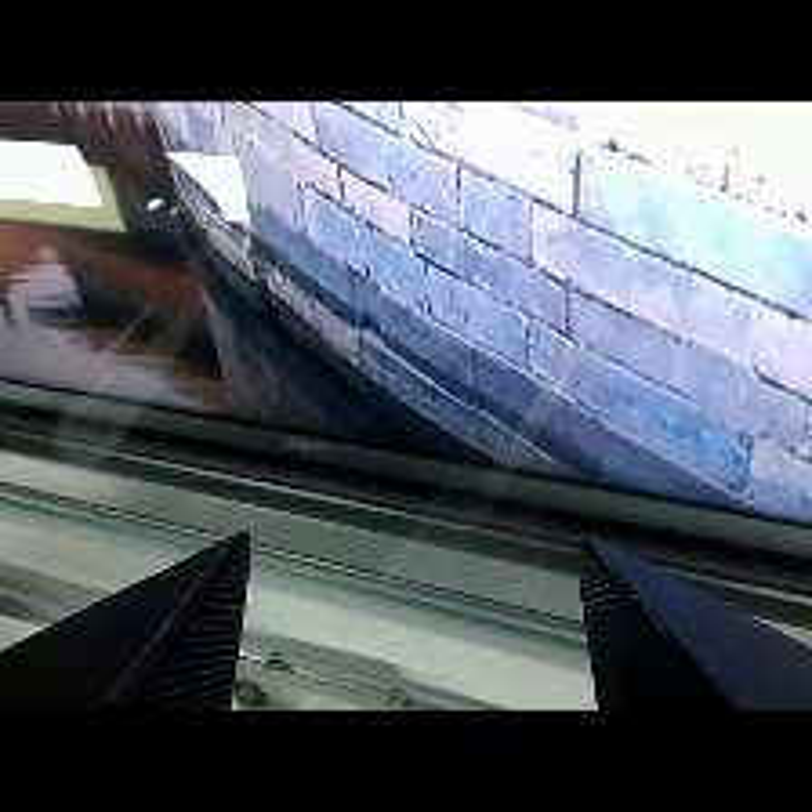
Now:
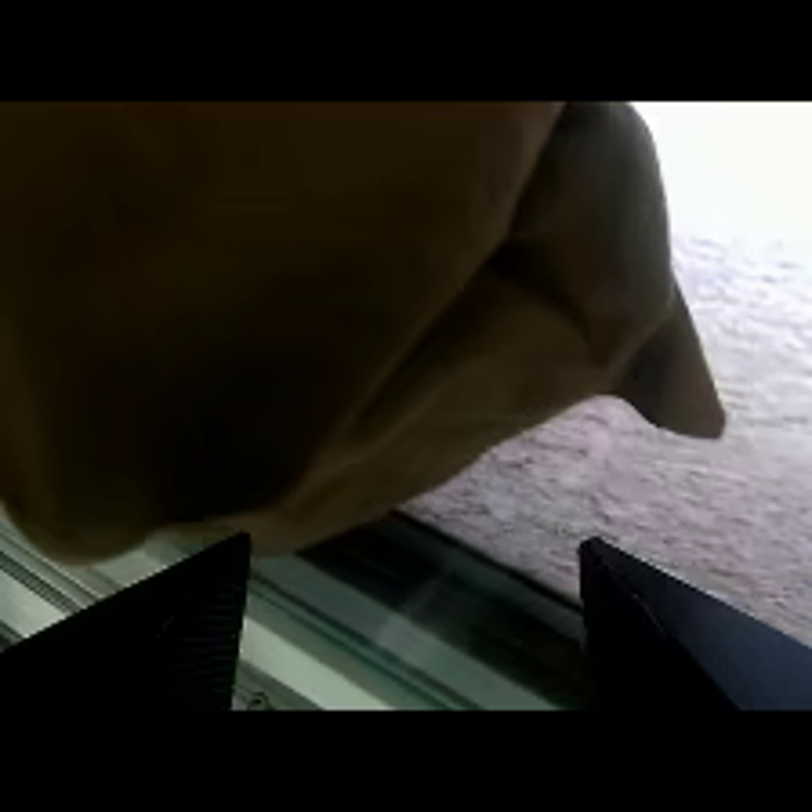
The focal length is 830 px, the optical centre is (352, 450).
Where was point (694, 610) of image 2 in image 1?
on the gripper
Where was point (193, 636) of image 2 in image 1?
on the gripper
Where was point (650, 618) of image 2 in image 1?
on the gripper
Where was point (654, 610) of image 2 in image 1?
on the gripper
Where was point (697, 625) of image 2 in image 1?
on the gripper
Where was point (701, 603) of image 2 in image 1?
on the gripper
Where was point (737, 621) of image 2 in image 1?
on the gripper
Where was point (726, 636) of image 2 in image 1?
on the gripper
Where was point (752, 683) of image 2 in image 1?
on the gripper
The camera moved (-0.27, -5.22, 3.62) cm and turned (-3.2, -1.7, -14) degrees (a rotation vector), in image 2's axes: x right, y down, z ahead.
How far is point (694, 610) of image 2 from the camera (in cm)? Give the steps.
Match in image 1: it moves with the camera, so can't triangulate
Depth: about 13.4 cm
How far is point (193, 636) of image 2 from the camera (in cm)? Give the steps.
Match in image 1: it moves with the camera, so can't triangulate
Depth: about 15.1 cm
